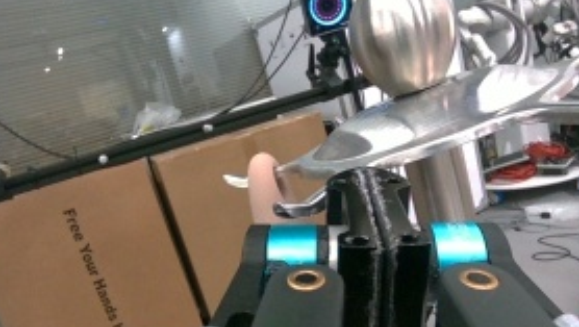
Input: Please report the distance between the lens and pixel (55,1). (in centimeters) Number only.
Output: 231.1
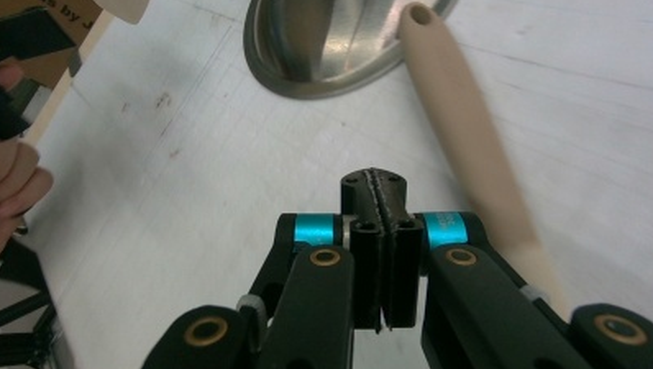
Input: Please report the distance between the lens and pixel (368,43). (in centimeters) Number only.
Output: 18.2
